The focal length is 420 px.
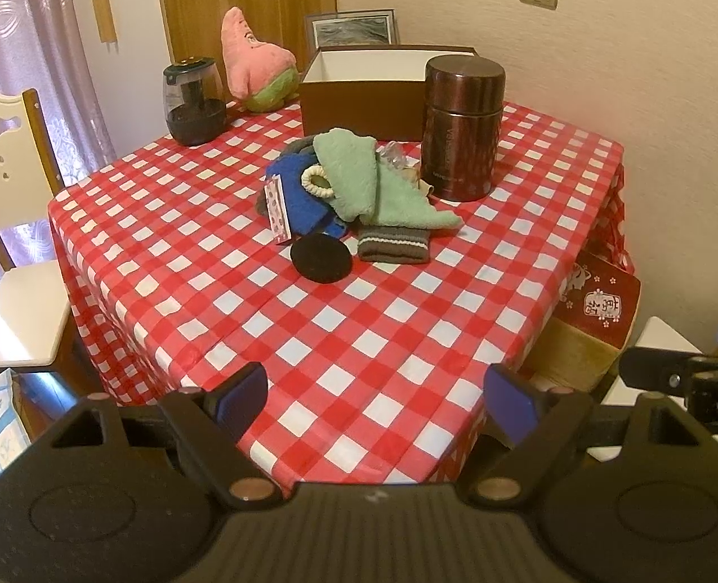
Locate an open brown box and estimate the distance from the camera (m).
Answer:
(353, 96), 0.649 m

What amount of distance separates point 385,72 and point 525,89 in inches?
12.43

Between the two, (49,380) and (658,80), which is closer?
(658,80)

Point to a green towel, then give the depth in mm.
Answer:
[357, 174], 501 mm

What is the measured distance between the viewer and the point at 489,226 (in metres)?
0.543

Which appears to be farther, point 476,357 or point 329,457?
point 476,357

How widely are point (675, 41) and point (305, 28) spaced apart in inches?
34.31

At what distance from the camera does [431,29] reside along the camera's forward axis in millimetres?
848

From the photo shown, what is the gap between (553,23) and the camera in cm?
65.8

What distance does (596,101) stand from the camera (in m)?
0.704

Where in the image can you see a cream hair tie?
(316,179)

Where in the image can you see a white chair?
(4,225)

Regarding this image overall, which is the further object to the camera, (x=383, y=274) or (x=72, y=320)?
(x=72, y=320)

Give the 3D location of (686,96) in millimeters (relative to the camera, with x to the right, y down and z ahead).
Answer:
(632, -369, 559)

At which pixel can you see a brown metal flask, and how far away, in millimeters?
(464, 128), 502 millimeters

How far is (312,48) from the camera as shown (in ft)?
2.824

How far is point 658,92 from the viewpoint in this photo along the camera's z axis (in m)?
0.596

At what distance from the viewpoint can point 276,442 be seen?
35.0 centimetres

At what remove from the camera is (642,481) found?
0.054 m

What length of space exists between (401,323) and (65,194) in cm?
68.1

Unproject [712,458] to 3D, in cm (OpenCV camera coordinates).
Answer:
(6.7, 3.3, 5.4)

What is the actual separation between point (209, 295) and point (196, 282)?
3.3cm

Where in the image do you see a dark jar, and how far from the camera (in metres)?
(193, 101), 0.694 metres
